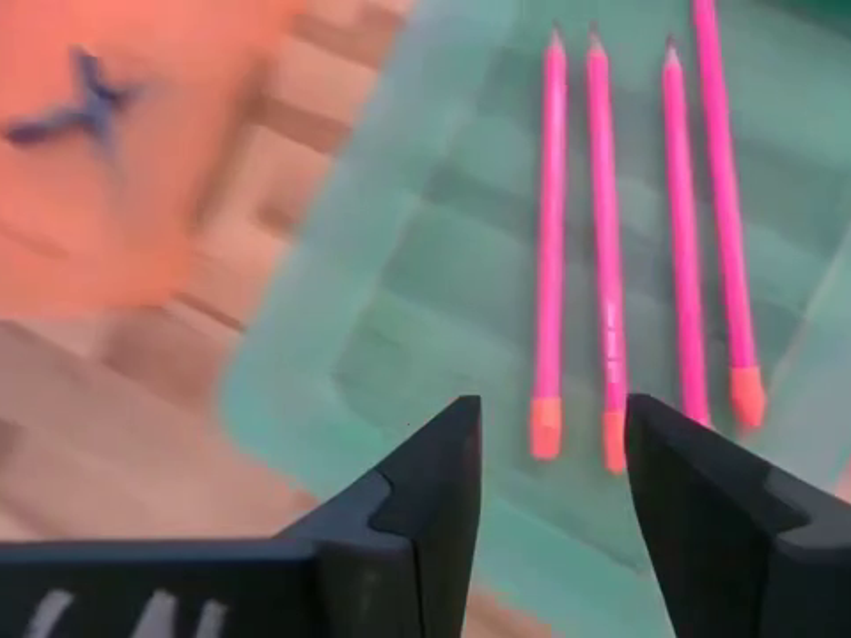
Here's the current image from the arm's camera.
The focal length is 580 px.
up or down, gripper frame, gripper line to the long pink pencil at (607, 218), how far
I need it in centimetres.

Up: 1.0 cm.

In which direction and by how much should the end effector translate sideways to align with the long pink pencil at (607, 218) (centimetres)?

Right: 3.1 cm.

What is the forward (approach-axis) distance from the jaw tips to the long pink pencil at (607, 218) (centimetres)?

14.6 cm.

